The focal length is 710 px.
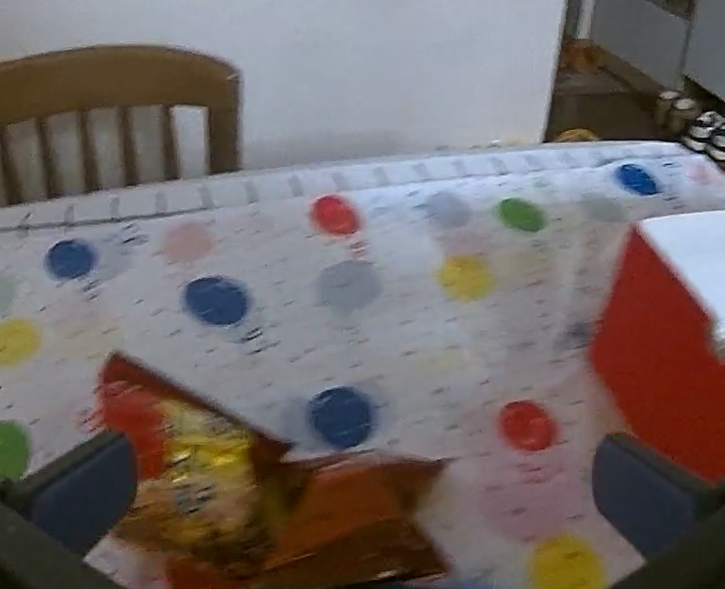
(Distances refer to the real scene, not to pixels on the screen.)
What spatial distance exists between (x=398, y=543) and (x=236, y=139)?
2.100 ft

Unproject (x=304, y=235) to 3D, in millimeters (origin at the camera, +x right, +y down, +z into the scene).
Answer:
(-44, -45, 532)

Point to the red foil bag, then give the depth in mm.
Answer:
(357, 518), 286 mm

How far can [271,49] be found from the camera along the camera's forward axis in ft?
3.866

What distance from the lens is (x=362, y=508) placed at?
288 mm

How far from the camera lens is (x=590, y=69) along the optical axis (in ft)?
9.466

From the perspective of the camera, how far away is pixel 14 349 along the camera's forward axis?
0.422 metres

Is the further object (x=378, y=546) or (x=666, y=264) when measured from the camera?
(x=666, y=264)

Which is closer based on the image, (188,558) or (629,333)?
(188,558)

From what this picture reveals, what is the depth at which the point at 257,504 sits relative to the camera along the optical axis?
1.013 ft

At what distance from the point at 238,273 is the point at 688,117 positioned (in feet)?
7.710

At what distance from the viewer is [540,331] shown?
1.516 ft

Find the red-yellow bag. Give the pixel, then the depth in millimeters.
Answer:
(188, 481), 291 millimeters

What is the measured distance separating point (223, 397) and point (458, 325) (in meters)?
0.161

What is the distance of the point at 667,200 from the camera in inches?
23.59

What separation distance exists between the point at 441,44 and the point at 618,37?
190.9cm

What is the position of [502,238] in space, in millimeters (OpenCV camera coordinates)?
(109, -43, 542)

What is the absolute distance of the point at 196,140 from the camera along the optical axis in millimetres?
887

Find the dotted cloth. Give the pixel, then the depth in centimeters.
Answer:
[216,302], 47.1 centimeters

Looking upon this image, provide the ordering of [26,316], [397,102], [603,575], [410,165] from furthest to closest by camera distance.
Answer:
1. [397,102]
2. [410,165]
3. [26,316]
4. [603,575]
